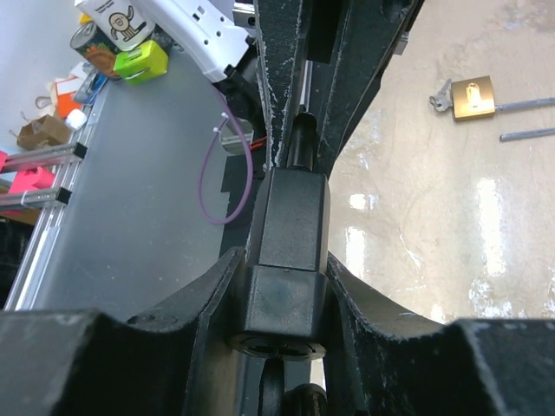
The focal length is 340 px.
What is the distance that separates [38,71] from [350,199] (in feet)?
7.930

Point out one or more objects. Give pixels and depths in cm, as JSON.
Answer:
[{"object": "small brass padlock", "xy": [473, 98], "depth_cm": 42.5}]

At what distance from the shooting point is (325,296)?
0.331 ft

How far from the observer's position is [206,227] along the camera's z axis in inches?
20.86

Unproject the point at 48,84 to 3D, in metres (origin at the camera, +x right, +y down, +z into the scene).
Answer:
(-1.538, -0.842, 2.201)

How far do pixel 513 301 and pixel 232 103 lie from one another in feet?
1.317

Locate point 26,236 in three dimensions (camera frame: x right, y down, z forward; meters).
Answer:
(-0.645, 0.057, 0.843)

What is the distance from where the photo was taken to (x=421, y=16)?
524 millimetres

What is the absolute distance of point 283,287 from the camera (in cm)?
9.8

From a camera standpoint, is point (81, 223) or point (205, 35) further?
point (81, 223)

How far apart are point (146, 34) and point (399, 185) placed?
2.025 ft

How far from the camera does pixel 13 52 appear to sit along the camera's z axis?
187.4cm

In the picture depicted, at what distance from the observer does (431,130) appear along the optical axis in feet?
1.470

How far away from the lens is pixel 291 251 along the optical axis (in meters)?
0.102

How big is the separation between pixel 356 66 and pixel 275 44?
0.027m

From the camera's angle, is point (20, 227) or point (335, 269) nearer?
point (335, 269)

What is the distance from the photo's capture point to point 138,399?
4.8cm

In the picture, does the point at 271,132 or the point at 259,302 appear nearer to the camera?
the point at 259,302
